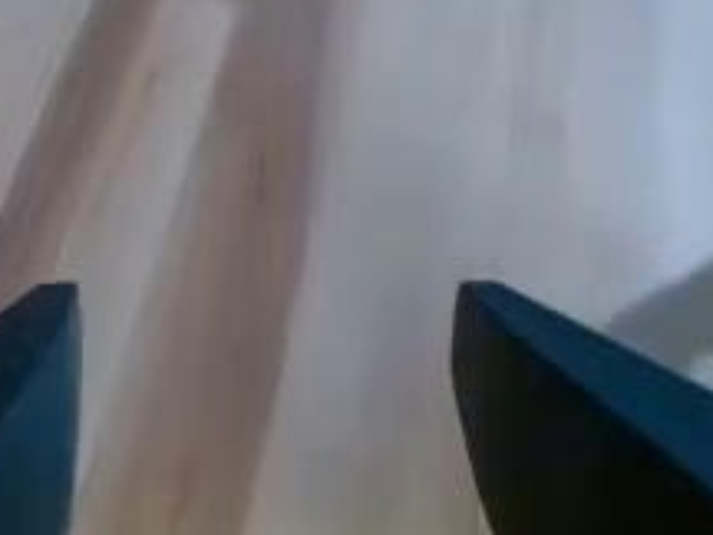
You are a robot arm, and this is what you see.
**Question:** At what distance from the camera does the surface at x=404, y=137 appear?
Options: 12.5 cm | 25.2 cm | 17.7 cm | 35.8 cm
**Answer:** 35.8 cm

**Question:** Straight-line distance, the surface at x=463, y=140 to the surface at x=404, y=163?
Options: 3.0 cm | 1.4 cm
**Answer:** 3.0 cm

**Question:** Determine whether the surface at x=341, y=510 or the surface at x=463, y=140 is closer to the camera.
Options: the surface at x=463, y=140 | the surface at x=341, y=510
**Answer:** the surface at x=341, y=510

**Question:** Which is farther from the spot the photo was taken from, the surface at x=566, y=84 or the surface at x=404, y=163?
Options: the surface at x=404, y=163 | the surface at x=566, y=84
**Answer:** the surface at x=566, y=84

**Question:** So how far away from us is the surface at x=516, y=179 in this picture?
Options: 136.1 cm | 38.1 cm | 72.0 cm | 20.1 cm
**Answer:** 38.1 cm

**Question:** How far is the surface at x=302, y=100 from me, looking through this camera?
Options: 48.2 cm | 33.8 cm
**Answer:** 33.8 cm

